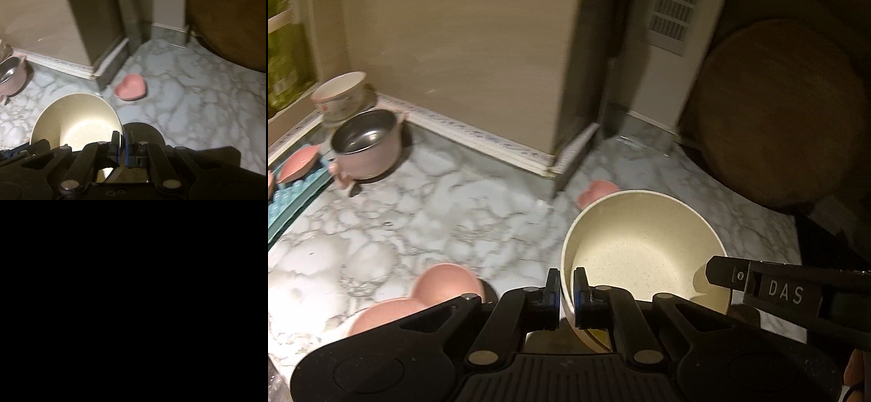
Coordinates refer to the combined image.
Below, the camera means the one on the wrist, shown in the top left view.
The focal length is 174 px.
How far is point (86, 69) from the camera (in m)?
0.393
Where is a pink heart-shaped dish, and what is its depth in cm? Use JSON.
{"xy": [131, 87], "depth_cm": 42.0}
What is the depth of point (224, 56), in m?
0.426
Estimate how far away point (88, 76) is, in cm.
38.7
